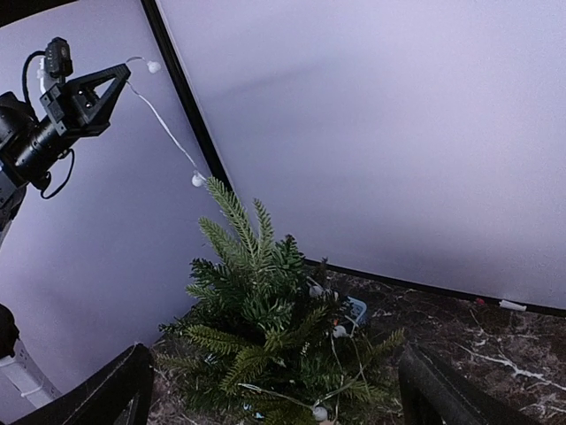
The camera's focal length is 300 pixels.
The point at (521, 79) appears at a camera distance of 31.7 cm.
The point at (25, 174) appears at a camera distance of 30.7 cm.
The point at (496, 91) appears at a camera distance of 35.5 cm.
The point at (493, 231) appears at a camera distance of 47.5 cm.
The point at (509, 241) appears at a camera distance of 45.9 cm.
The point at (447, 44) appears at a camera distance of 36.7 cm.
